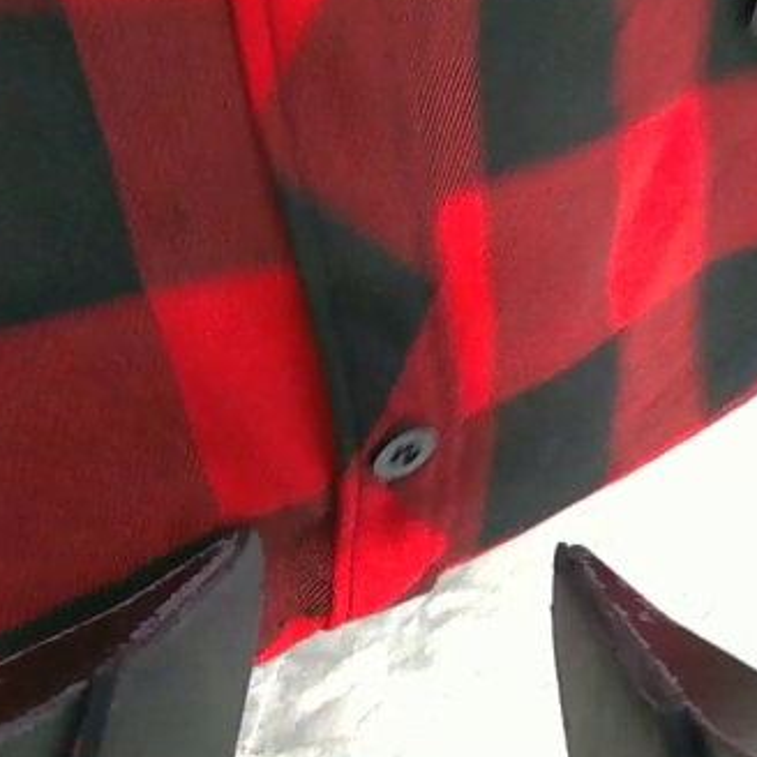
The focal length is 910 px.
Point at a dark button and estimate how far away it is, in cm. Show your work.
Position in the image: (405, 451)
Edges: (381, 477), (428, 429)
Span in pixels = sqrt((428 - 381)^2 + (477 - 429)^2) = 67 px
Physical span: about 1.4 cm
Distance = focal length * physical span / span in pixels = 910 * 1.4 / 67 = 19.0 cm
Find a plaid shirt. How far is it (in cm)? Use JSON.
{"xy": [342, 225], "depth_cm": 15.5}
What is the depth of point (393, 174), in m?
0.16
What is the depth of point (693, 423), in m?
0.26
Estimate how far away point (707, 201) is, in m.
0.22
